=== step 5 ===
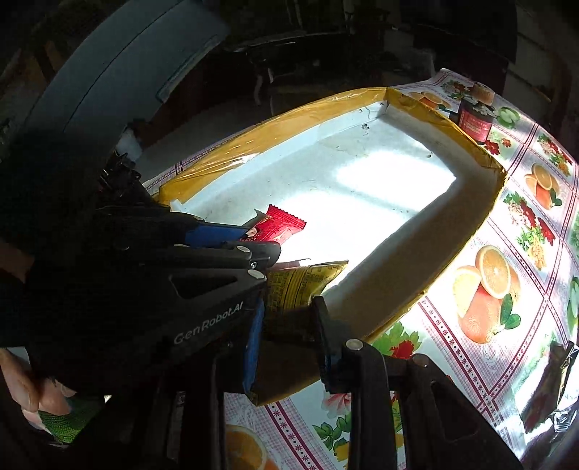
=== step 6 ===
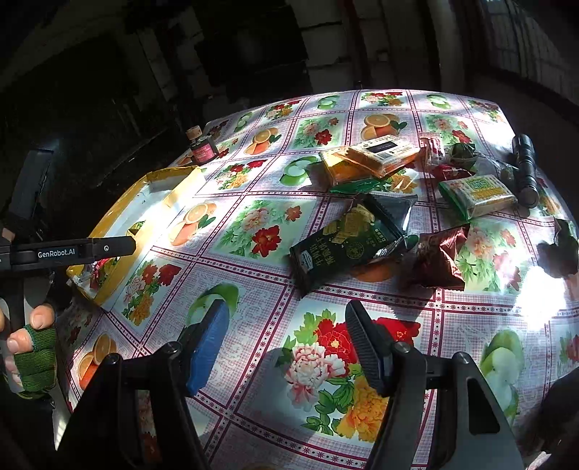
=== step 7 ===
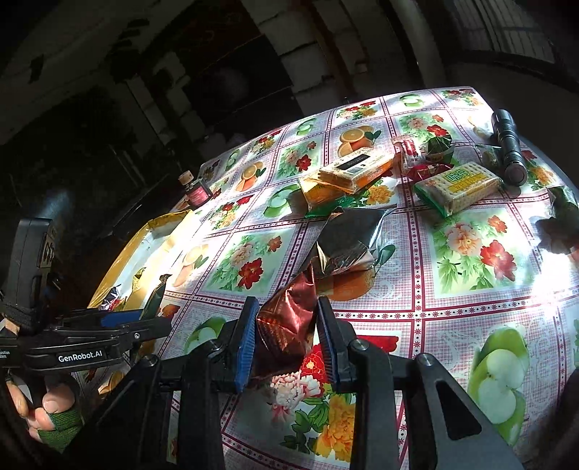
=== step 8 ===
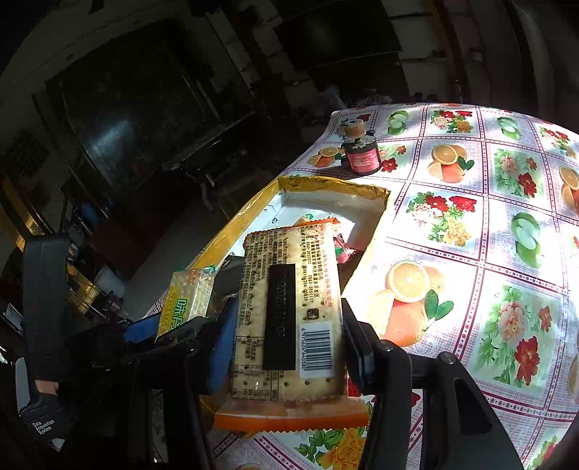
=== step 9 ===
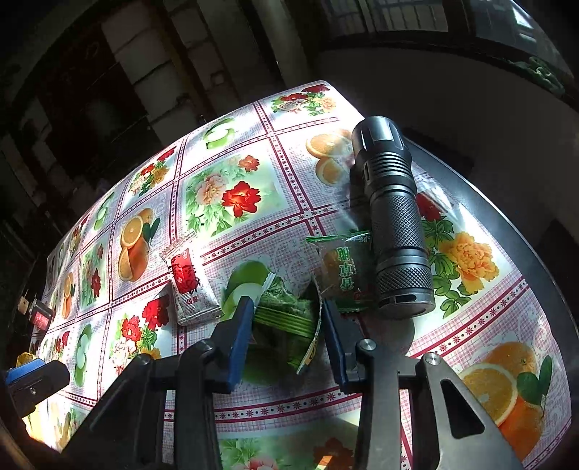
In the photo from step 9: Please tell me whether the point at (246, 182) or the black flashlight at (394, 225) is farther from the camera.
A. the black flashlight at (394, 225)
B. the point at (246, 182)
B.
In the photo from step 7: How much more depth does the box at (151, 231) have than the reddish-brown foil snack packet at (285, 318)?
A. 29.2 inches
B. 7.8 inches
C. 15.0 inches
C.
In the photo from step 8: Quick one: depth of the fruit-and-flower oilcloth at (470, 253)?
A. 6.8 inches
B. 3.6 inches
A.
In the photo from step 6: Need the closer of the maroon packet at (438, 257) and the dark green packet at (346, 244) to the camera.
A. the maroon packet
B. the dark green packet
A.
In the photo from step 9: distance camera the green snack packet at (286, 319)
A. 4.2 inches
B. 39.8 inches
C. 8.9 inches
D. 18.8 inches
A.
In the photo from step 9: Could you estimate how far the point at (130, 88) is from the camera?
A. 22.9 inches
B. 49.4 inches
B.
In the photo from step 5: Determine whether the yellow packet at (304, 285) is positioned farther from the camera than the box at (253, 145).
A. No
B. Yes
A.
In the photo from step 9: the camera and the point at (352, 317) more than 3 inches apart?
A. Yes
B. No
A.
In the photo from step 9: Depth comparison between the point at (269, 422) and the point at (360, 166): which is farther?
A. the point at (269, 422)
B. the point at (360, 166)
B.
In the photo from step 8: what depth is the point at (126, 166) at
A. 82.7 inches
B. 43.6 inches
A.
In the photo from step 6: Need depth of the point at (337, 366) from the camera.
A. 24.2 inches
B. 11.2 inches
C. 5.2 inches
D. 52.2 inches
C.
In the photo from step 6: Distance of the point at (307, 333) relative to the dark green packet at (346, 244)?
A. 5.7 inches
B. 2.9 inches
B.
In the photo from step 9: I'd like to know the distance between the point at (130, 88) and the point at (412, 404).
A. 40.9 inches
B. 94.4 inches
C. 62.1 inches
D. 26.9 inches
B.
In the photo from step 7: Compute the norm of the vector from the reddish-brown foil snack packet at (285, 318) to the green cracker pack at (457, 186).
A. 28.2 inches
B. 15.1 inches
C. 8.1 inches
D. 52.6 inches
C.
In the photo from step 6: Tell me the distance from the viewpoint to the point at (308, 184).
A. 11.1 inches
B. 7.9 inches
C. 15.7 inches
A.
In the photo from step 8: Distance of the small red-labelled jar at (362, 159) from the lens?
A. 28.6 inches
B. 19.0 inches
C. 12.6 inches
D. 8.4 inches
C.
